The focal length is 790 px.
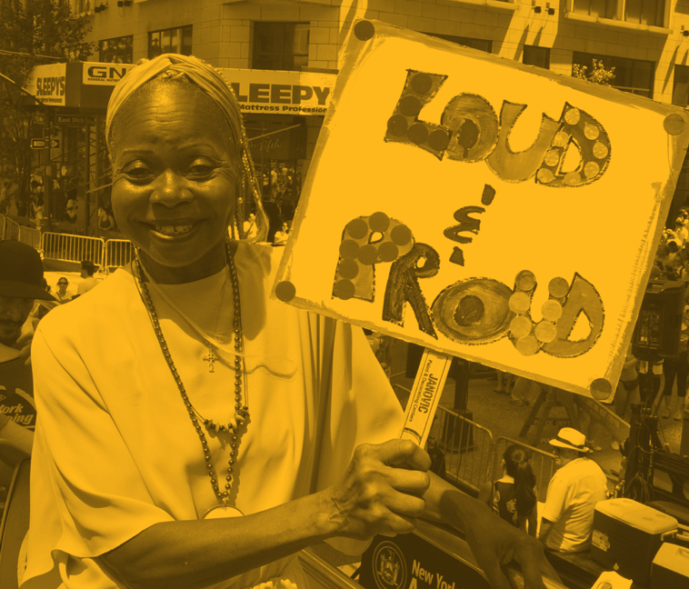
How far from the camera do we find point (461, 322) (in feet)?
5.17

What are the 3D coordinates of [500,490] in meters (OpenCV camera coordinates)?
(1.06, 1.33, 5.37)

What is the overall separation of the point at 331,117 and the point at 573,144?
0.49 metres

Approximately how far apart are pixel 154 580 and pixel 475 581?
2.13m

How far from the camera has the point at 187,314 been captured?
173 cm

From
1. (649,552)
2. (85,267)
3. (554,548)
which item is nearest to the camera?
(649,552)

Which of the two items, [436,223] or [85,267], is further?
[85,267]

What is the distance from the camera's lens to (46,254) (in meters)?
17.2

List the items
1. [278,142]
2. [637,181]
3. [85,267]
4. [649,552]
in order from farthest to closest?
1. [278,142]
2. [85,267]
3. [649,552]
4. [637,181]

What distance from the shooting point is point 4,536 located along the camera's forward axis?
2.35m

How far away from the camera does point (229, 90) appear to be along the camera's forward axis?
1707 millimetres

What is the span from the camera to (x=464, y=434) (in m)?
7.32

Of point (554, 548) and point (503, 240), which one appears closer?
point (503, 240)

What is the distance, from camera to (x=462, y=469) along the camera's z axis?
7105mm

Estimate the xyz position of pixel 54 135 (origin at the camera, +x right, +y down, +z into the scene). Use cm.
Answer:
(-770, -421, 2097)

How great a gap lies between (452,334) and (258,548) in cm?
55

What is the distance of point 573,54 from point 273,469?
25.8 m

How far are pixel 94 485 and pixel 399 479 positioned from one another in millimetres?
567

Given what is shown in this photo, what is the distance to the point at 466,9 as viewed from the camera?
22.7m

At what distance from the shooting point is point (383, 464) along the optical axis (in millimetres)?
1356

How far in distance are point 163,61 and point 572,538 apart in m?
4.66

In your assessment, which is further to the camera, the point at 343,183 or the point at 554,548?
the point at 554,548

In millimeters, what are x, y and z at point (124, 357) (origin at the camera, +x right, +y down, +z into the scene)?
(-444, 127, 1592)
